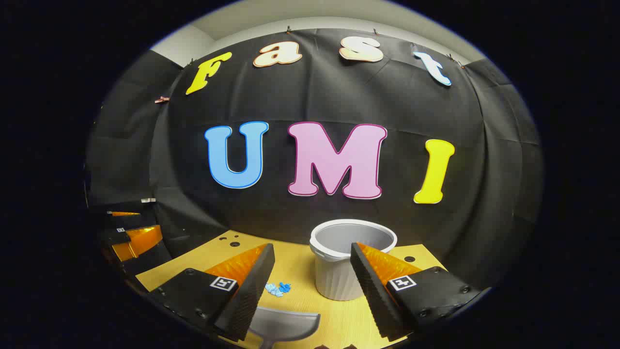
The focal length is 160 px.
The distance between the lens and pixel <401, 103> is 49.2 cm.
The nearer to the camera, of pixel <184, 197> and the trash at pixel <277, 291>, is the trash at pixel <277, 291>.
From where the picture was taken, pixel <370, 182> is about 58.1 cm away.
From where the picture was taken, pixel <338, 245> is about 45.7 cm away.
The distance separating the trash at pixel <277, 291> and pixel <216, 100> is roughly 99.6 cm.
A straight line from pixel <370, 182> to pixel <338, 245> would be 30.1 cm long.
